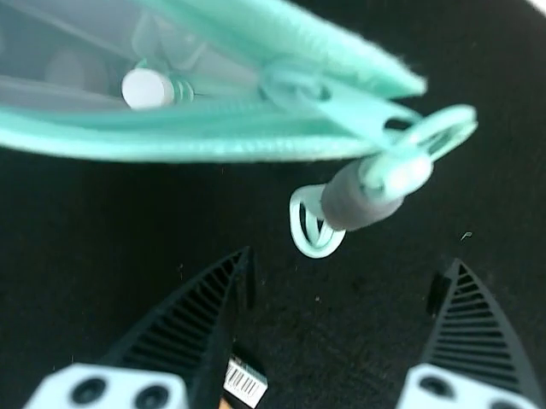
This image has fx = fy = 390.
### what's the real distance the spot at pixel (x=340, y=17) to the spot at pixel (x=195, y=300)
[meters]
~0.287 m.

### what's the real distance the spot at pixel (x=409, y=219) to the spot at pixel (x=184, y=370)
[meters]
~0.244 m.

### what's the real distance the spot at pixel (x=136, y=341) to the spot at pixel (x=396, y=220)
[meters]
~0.241 m.

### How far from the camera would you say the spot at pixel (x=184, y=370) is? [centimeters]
~8.6 cm.

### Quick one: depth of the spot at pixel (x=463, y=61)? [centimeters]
~31.8 cm.

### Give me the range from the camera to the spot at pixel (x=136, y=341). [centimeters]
~9.0 cm.

